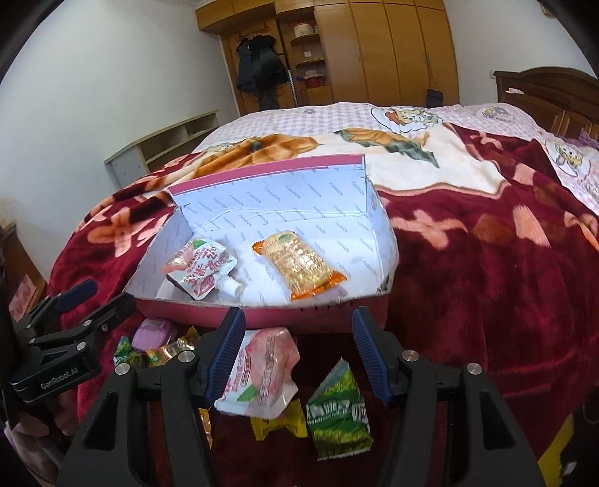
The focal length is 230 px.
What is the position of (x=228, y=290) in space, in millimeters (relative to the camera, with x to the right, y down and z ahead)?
(-74, 40, 228)

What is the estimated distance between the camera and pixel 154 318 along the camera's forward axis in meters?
0.218

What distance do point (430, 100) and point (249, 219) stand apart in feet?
9.145

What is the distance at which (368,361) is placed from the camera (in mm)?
84

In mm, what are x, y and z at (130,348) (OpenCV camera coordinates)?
(-195, 110, 193)

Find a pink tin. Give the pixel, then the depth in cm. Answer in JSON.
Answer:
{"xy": [154, 333], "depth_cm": 19.9}

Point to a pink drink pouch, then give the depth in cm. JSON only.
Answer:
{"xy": [200, 272], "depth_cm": 23.3}

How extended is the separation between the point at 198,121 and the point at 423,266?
2168 mm

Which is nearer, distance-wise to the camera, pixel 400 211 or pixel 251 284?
pixel 251 284

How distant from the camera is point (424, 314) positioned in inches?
6.70

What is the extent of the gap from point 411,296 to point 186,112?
2.579 metres

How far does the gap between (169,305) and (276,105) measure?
330.9 centimetres

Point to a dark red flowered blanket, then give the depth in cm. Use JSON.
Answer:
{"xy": [487, 262], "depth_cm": 18.6}

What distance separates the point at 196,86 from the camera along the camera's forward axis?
192.7cm

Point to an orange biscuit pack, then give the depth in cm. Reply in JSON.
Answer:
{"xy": [300, 264], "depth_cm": 21.8}

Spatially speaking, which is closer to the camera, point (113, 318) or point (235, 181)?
point (113, 318)

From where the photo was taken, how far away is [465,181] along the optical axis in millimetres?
339

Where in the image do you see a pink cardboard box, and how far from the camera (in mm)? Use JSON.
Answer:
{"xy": [262, 318], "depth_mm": 166}

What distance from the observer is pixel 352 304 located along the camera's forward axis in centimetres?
15.0

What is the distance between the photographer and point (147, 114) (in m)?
1.375

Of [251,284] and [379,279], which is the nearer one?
[379,279]

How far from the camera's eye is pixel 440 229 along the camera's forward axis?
228 mm
